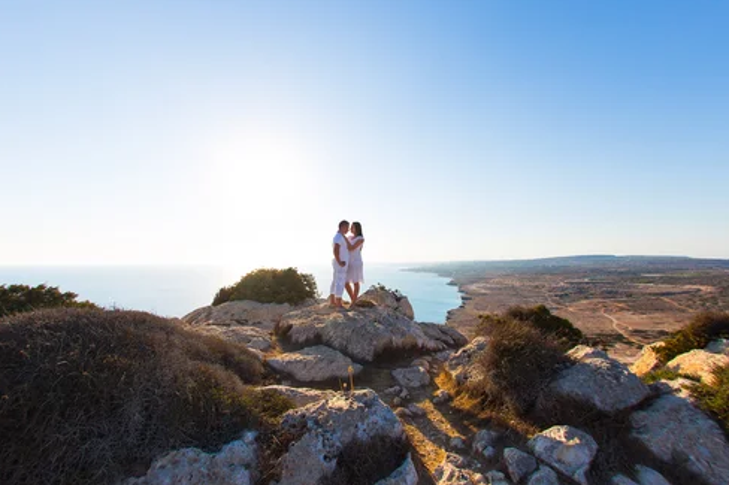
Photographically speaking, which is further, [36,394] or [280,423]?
[280,423]

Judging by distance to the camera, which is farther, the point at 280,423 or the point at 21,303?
the point at 21,303

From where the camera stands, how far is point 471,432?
6.37m

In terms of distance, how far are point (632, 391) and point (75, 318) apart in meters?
8.57

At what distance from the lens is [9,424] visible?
147 inches

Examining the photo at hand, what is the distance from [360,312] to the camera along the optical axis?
11503mm

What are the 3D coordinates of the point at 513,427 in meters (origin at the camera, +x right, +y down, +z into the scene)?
(2.32, 2.94, 5.93)

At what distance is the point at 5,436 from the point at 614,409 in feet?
25.5

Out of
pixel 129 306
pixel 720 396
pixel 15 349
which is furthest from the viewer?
pixel 129 306

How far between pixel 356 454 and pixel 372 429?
17.0 inches

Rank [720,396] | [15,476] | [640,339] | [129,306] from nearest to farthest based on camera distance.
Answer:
[15,476] < [720,396] < [129,306] < [640,339]

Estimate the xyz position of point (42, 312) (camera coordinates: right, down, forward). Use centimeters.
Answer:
(-485, 107, 523)

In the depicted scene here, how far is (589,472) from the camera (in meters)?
4.81

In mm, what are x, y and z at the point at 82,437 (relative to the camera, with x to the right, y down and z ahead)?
(-3100, 2157, 3881)

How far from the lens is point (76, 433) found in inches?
151

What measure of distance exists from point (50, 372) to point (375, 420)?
4119 millimetres

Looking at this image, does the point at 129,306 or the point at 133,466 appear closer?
the point at 133,466

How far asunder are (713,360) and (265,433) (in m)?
7.54

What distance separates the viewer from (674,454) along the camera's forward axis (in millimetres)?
5066

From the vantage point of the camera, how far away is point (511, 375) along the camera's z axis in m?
6.47

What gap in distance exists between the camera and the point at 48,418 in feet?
12.7

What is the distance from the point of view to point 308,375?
28.4 feet

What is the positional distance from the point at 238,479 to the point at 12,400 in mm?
2622
